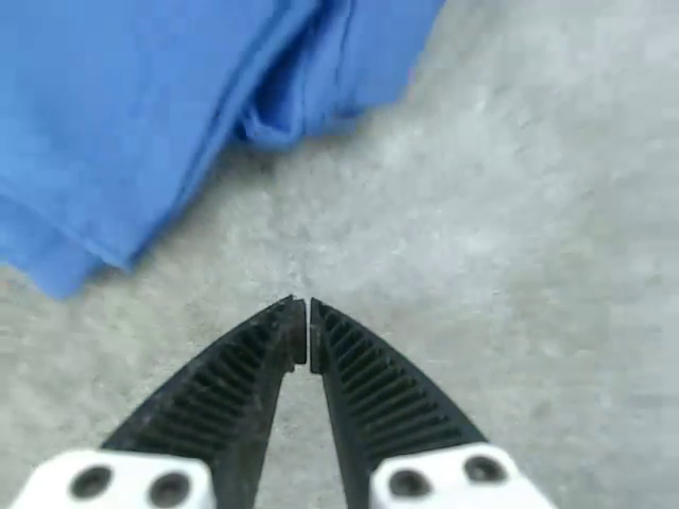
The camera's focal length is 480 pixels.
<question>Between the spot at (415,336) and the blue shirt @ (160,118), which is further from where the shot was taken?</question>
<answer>It would be the spot at (415,336).</answer>
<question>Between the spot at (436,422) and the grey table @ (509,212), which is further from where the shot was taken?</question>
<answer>It would be the grey table @ (509,212).</answer>
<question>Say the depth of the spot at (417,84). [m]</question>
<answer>It's 0.132 metres away.</answer>
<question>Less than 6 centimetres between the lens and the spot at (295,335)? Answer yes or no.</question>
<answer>No</answer>
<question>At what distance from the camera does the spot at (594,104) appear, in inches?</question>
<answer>Approximately 5.4 inches.</answer>
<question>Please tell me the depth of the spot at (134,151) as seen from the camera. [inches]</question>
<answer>Its depth is about 5.1 inches.</answer>
